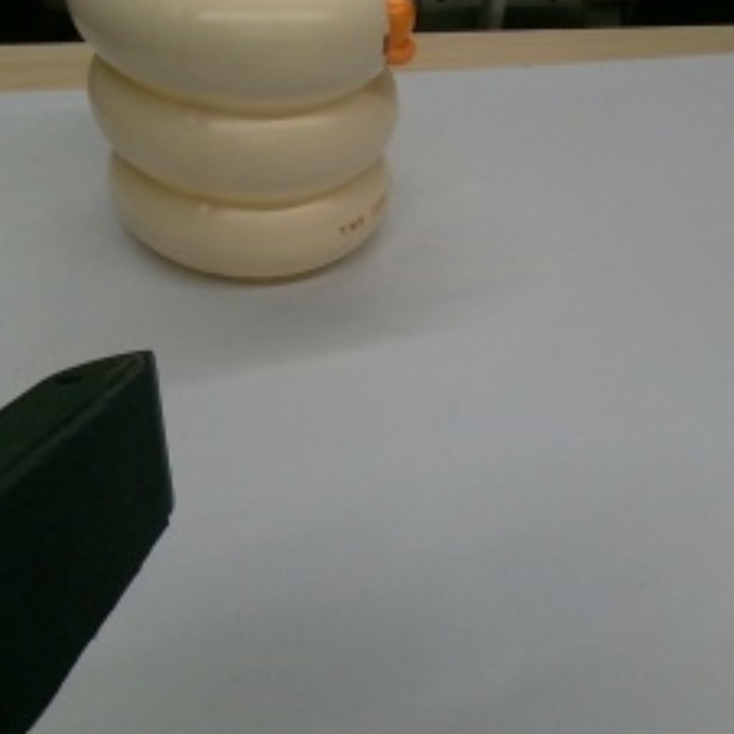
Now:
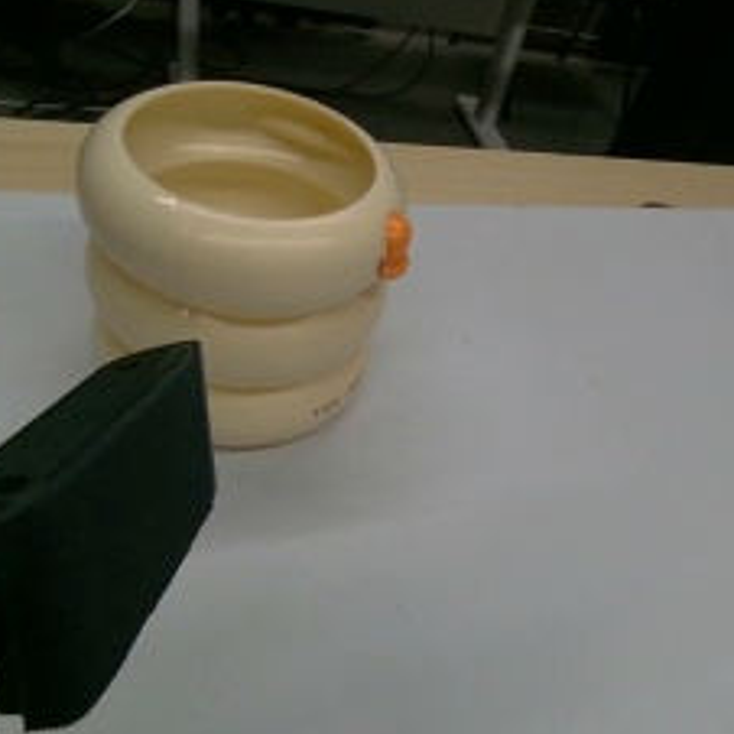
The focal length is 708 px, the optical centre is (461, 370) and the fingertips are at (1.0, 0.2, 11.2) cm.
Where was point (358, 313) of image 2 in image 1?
[372, 112]
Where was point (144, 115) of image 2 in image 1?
out of view
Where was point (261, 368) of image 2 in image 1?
[280, 172]
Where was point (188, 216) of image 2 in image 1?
out of view
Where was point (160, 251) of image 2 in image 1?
[158, 36]
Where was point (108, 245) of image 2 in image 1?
[110, 51]
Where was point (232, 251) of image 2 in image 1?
[230, 27]
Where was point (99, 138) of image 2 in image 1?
out of view
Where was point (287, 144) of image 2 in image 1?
out of view
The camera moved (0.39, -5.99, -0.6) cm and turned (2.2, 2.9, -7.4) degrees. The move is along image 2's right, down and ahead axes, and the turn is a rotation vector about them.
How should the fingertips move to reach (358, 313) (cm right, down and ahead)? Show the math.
In image 1: (372, 112)
Lens distortion: small
Without the rotation = (372, 112) rotated by (-2.2, -2.9, 7.4) degrees = (369, 129)
Disparity in y = 129 - 313 = -184 px
Pixels from centre = 129 - 370 = -241 px
Depth = (focal length * move down - pixels from centre * move ahead) / disparity = (708 * (-5.99) - (-241) * (-0.6)) / (-184) = (-4240.92 - 144.6) / (-184) = -4385.52 / (-184) = 23.8 cm
Right of the camera = (x - centre x) * depth / focal length = (358 - 461) * 23.8 / 708 = -3.5 cm
Down from the camera = (y - centre y) * depth / focal length = (313 - 370) * 23.8 / 708 = -1.9 cm
Offset = (right, down, depth) - fingertips = (-3.5, -1.9, 23.8) - (1.0, 0.2, 11.2) = (-4.5, -2.1, 12.6) cm
Between the fingers? no
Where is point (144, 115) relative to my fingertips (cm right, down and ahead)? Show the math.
In image 1: out of view, so can't triangulate
Depth by eye ~ 22.5 cm
Right of the camera ~ -10.2 cm
Down from the camera ~ -8.2 cm
Offset = (right, down, depth) - fingertips = (-10.2, -8.2, 22.5) - (1.0, 0.2, 11.2) = (-11.2, -8.4, 11.3) cm
Between the fingers? no
